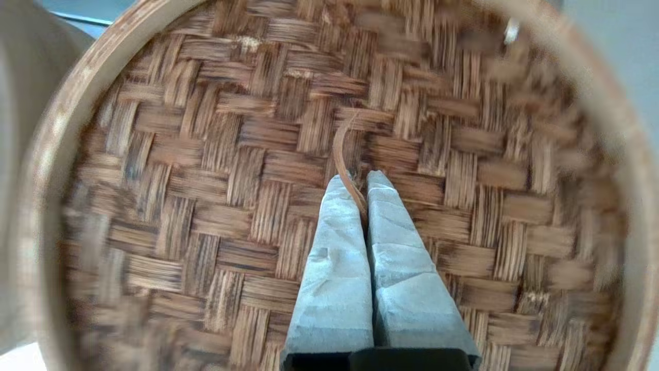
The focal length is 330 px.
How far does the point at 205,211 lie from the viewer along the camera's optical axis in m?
0.160

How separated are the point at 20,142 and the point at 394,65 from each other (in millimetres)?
183

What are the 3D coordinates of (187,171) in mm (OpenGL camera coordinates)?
(-71, 8, -163)

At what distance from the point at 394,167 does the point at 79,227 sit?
153 mm

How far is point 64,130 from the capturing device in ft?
0.492

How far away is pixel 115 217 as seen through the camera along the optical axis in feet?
0.524

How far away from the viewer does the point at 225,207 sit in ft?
0.525

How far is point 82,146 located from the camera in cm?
15.8

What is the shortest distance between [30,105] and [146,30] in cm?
6.8

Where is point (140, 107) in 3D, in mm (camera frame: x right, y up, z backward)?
(-94, 39, -163)

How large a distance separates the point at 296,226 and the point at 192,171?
0.058m

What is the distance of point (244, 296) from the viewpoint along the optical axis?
6.03 inches

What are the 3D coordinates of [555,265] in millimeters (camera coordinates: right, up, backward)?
(102, -36, -150)

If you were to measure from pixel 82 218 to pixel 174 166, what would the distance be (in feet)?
0.164

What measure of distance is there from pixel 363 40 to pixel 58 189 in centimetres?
16.6

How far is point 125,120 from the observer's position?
0.529ft

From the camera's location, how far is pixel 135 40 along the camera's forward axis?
160mm

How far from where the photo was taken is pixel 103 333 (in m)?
0.151
